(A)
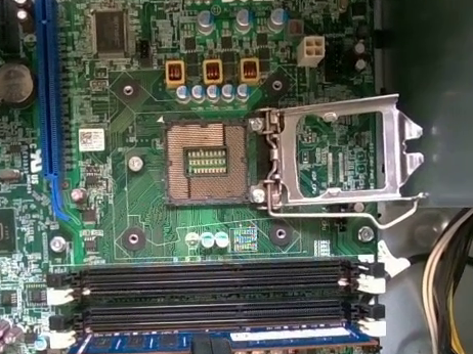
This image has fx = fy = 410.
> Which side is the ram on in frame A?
Left
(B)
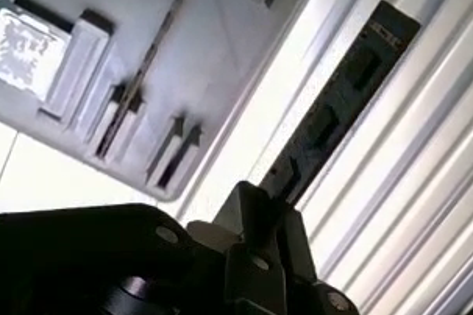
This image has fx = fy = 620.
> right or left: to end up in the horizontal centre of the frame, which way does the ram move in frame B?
Left
